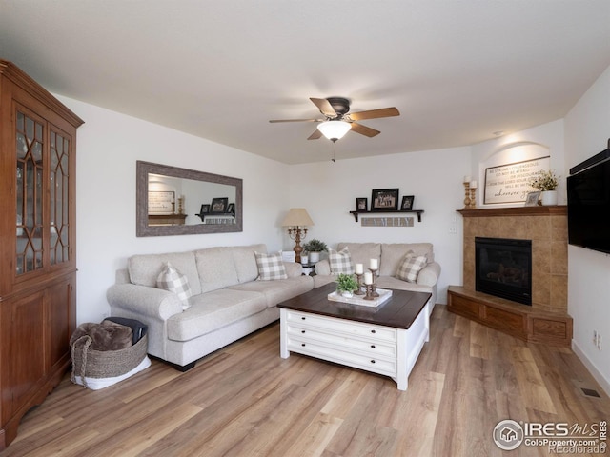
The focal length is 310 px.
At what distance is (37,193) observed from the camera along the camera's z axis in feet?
7.09

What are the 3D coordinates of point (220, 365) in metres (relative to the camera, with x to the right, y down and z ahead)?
(-0.76, 1.23, 2.80)

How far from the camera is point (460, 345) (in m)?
3.20

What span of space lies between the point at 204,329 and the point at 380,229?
3402mm

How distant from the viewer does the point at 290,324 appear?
115 inches

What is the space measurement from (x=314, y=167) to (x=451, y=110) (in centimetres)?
300

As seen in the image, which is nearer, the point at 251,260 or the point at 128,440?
the point at 128,440

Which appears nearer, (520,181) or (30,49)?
(30,49)

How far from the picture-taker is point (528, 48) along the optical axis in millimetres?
1959

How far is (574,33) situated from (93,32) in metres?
2.79

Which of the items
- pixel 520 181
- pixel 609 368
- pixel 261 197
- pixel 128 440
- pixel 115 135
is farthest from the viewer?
pixel 261 197

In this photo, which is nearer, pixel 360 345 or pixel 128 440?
pixel 128 440

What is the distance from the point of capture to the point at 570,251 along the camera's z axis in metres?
3.21

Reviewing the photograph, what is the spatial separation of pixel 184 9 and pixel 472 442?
284cm

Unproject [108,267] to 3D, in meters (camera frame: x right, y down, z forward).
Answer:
(-1.95, 0.38, 3.09)

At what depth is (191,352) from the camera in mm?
2680

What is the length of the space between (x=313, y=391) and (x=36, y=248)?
2.20 metres

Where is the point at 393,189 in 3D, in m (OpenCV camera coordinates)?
(1.44, -0.63, 5.08)

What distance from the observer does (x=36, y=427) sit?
6.36ft

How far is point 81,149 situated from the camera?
2875 mm

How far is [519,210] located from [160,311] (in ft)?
13.1

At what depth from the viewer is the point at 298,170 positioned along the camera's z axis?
591 centimetres

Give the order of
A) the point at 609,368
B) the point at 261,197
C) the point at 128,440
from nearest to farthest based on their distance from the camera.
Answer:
the point at 128,440, the point at 609,368, the point at 261,197
